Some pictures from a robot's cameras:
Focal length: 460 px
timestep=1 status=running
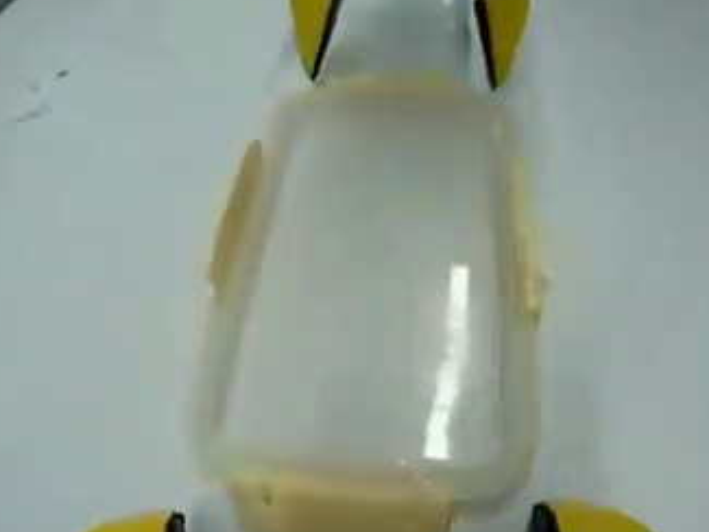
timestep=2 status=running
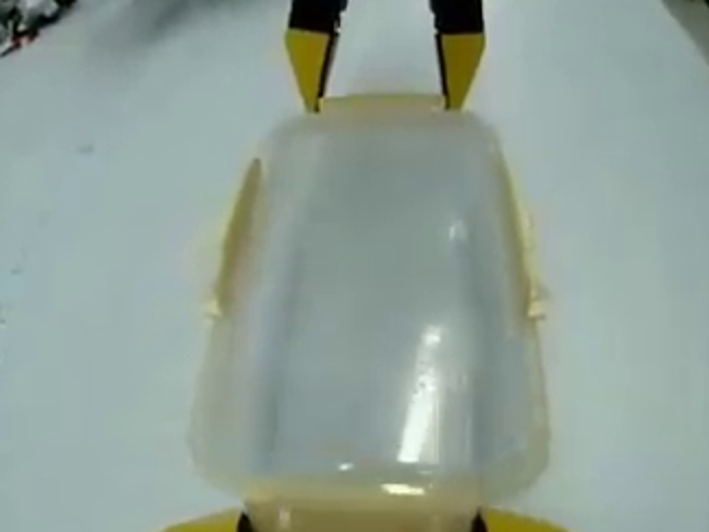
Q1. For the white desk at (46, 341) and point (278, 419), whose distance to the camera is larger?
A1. white desk at (46, 341)

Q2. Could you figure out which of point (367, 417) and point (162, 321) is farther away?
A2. point (162, 321)

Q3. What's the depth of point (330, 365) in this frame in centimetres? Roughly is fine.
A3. 22

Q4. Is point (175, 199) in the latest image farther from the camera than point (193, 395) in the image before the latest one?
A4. yes

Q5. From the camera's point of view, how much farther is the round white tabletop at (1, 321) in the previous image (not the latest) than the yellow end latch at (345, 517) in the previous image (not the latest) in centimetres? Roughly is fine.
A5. 8

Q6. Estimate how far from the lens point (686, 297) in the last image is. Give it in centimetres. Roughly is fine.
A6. 22

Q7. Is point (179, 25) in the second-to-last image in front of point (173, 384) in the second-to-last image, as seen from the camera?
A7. no

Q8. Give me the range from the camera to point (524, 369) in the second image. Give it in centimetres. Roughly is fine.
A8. 21

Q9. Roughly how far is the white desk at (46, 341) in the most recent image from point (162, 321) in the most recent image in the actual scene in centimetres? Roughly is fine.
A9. 10

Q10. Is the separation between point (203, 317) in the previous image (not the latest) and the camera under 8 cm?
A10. no

